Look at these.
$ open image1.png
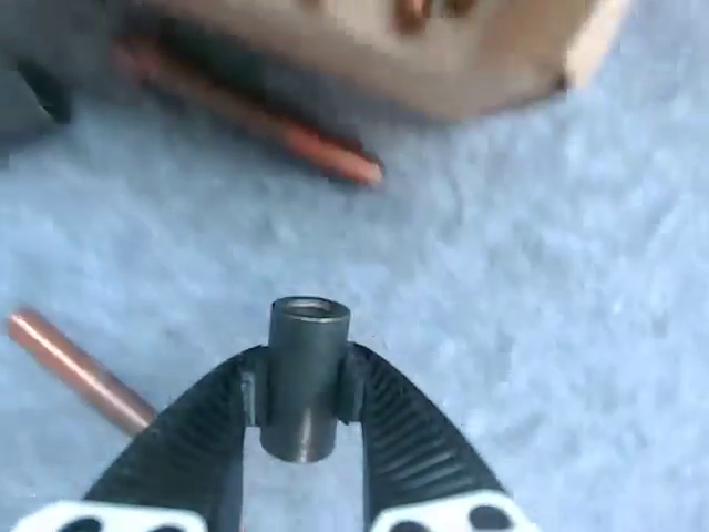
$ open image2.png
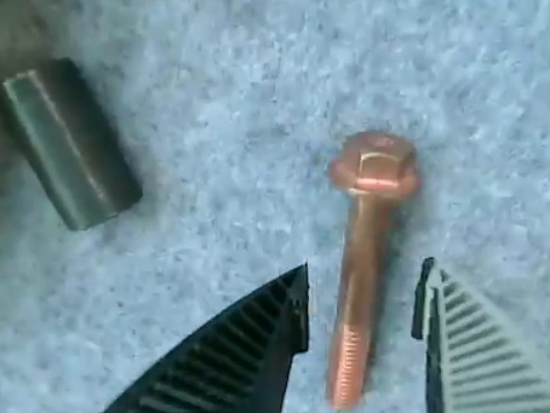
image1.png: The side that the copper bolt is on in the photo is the left.
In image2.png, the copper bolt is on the right.
